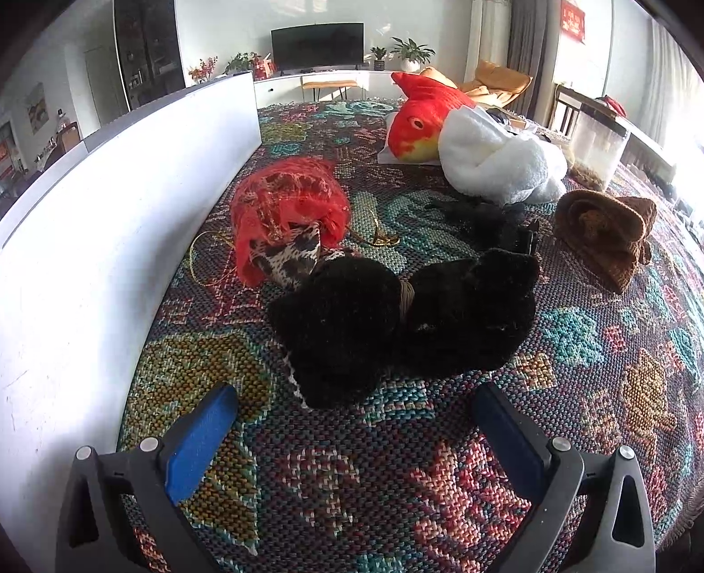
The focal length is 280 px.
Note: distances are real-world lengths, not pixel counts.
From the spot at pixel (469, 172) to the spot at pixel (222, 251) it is 17 centimeters.
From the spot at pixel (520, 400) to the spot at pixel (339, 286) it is 10 centimeters.
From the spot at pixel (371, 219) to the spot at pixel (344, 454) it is 15 centimeters.
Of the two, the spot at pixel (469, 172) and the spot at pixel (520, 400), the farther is the spot at pixel (469, 172).
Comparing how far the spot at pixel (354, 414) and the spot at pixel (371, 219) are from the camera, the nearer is the spot at pixel (354, 414).
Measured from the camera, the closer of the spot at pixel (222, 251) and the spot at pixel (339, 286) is the spot at pixel (339, 286).
